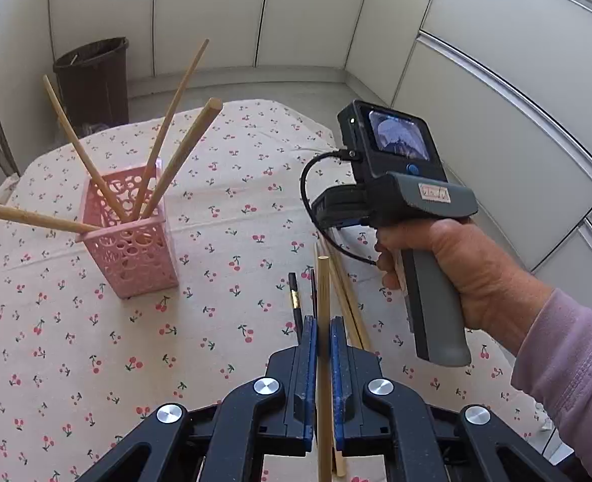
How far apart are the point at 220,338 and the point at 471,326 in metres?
0.211

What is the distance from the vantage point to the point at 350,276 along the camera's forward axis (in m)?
0.331

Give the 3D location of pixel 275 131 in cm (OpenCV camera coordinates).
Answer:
(-3.5, -17.4, 47.7)

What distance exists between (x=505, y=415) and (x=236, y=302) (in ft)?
1.015

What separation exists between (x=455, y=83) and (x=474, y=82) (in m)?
0.073

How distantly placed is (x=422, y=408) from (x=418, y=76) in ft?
3.403

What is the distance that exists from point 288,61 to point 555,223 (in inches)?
44.54

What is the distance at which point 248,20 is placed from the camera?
3.092ft

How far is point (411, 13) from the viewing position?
0.779m

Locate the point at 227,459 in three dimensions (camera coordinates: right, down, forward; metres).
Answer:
(-0.015, 0.045, 0.052)

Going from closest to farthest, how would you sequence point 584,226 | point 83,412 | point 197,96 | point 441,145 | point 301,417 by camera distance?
point 301,417
point 83,412
point 584,226
point 441,145
point 197,96

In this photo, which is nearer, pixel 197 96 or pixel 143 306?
pixel 143 306

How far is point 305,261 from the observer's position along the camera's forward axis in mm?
335

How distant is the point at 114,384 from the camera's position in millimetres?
221

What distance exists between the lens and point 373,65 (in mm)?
1047

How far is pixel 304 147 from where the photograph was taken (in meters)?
0.456

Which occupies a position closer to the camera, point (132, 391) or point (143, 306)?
point (132, 391)

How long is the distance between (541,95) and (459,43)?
0.985ft

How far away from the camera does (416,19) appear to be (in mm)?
771

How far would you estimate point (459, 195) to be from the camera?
0.673ft

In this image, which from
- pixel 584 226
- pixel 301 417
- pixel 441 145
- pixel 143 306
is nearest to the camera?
pixel 301 417

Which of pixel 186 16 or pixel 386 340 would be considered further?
pixel 186 16

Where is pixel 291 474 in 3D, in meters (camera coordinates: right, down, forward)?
(-0.008, 0.187, 0.198)
